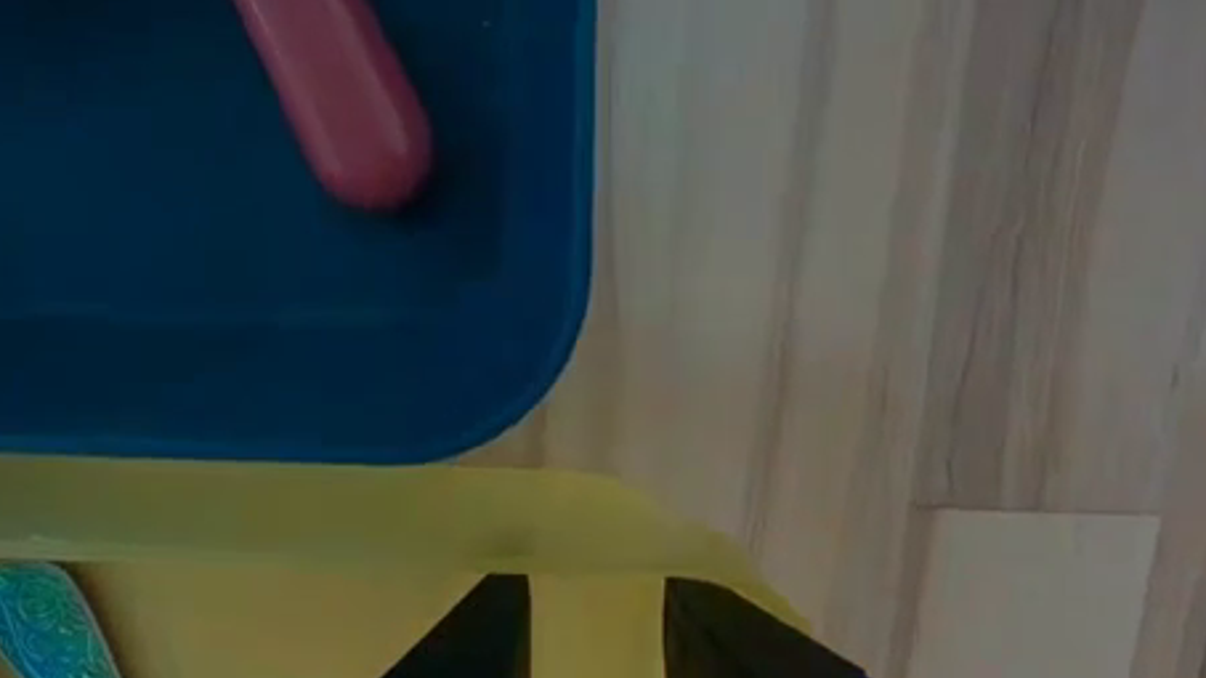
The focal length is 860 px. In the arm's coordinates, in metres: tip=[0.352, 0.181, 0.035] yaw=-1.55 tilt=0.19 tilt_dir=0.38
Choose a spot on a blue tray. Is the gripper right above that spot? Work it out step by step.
Blue tray: pixel (30, 259)
Where the gripper would land: (615, 535)
Error right in the picture ≈ -0.097 m
Error up in the picture ≈ 0.048 m
Picture right, in the arm's axes = (cos(yaw), sin(yaw)) = (cos(-1.55), sin(-1.55)) = (0.021, -1.000)
Picture up, in the arm's axes = (-sin(yaw), cos(yaw)) = (1.000, 0.021)
Move = error right × picture right + error up × picture up = -0.097 × (0.021, -1.000) + 0.048 × (1.000, 0.021) = (0.046, 0.098) m
Goal = tip + move = (0.352, 0.181) + (0.046, 0.098) = (0.398, 0.279) m
Length of the move = √(0.046² + 0.098²) = 0.108 m
Lined up (within 0.02 m)? 0.108 ≥ 0.02, so no
